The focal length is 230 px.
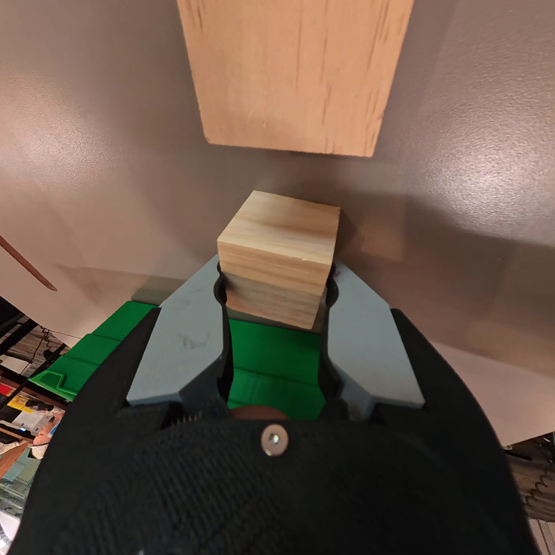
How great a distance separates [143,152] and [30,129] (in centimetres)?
7.9

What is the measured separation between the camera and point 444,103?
0.294 ft

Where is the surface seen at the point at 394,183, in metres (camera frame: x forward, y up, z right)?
(0.114, 0.046, 0.057)

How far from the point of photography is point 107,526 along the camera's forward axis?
0.04 meters

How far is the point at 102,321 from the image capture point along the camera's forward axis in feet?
1.13

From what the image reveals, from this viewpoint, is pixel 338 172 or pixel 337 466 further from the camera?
pixel 338 172

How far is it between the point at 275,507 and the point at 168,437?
2.6cm

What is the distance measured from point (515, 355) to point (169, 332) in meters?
0.23

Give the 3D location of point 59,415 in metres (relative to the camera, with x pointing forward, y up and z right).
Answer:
(2.361, -1.402, -2.214)

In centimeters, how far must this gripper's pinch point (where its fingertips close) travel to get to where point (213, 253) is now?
5.8

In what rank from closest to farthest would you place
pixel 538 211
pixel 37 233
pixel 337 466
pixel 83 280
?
1. pixel 337 466
2. pixel 538 211
3. pixel 37 233
4. pixel 83 280

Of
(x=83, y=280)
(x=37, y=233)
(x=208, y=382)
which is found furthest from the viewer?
(x=83, y=280)

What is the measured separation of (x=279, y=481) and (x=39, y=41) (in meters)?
0.20

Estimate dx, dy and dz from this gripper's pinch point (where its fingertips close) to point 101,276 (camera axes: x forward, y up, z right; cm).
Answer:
(10.2, -1.4, -19.2)

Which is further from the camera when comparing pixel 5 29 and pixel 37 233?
pixel 37 233

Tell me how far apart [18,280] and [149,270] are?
254 mm

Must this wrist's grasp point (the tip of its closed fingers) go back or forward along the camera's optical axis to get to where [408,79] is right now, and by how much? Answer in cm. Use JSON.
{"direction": "back", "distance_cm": 6.5}

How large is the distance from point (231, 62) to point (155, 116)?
0.08m

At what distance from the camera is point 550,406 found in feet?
0.67

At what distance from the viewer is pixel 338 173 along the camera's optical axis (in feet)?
0.39

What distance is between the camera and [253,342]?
0.21 meters

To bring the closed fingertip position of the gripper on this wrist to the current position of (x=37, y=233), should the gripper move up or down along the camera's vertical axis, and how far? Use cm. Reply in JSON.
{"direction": "up", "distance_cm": 2.8}

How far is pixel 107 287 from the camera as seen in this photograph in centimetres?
26.9

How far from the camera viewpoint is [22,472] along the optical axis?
15.280 feet

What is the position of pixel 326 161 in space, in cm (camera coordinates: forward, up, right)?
(11.5, 5.7, 2.4)

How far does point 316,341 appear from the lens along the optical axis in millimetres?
212

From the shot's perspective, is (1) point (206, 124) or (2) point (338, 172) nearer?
(1) point (206, 124)
